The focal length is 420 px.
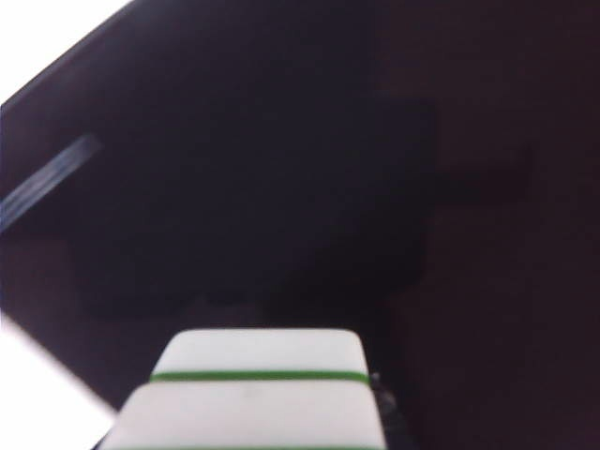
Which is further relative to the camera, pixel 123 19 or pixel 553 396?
pixel 553 396

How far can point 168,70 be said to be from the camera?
0.406 ft

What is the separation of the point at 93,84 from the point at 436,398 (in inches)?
6.66

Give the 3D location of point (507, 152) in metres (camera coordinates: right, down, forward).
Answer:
(0.068, -0.025, 0.146)

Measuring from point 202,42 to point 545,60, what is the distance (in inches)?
4.23

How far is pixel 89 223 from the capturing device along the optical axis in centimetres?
13.6

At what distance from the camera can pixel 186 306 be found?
14.9 cm

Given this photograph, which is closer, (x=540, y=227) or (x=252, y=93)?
(x=252, y=93)

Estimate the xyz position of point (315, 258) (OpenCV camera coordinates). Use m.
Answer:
(0.003, 0.011, 0.150)

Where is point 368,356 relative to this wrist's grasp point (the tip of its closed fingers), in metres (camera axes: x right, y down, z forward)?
(0.033, 0.013, 0.071)

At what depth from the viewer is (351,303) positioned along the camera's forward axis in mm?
157

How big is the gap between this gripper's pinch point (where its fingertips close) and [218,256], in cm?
6.1

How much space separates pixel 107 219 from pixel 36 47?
0.053 meters

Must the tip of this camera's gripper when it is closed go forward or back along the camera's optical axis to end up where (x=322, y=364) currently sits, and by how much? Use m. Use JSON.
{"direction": "back", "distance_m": 0.019}

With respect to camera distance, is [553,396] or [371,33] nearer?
[371,33]

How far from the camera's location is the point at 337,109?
134 millimetres

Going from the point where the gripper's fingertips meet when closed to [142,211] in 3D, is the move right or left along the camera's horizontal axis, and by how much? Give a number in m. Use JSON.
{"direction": "left", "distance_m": 0.044}

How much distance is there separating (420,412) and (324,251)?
8.4 centimetres

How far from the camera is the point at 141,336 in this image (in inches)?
5.93

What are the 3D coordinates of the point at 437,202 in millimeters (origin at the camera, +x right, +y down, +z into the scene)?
(45, -8, 149)

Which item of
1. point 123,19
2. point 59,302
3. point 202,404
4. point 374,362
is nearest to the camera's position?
point 202,404

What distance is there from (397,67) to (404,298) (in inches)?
3.22

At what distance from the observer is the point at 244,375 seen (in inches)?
2.92

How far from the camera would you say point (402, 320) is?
0.163m

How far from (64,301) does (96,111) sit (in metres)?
0.064

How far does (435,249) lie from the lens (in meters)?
0.155

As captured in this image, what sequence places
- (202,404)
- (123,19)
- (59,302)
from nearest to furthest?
1. (202,404)
2. (123,19)
3. (59,302)
